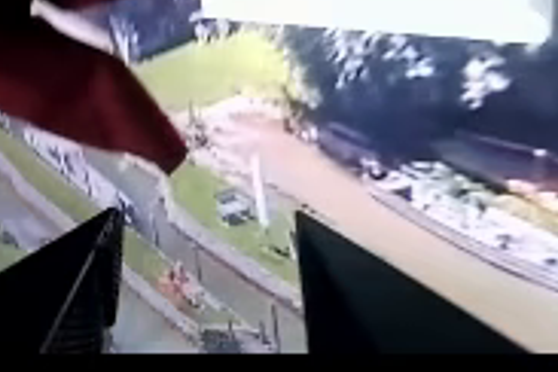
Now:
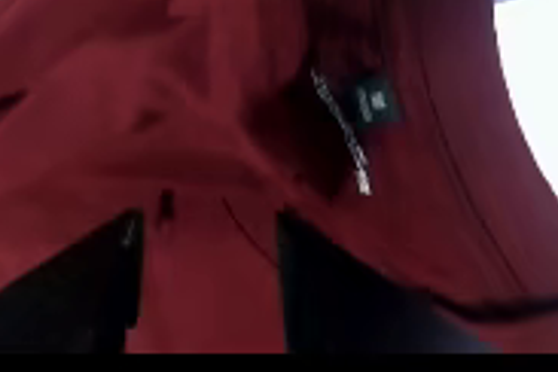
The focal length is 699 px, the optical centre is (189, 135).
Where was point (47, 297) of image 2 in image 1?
on the gripper
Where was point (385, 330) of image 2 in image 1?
on the gripper
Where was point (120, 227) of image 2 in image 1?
on the gripper
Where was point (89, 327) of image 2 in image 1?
on the gripper
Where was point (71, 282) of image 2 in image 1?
on the gripper
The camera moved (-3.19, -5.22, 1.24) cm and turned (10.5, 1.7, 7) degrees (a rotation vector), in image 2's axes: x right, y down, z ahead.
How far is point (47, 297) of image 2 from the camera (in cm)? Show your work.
In image 1: it moves with the camera, so can't triangulate
Estimated depth ≈ 11.5 cm
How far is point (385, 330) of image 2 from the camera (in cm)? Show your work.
In image 1: it moves with the camera, so can't triangulate
Estimated depth ≈ 10.6 cm
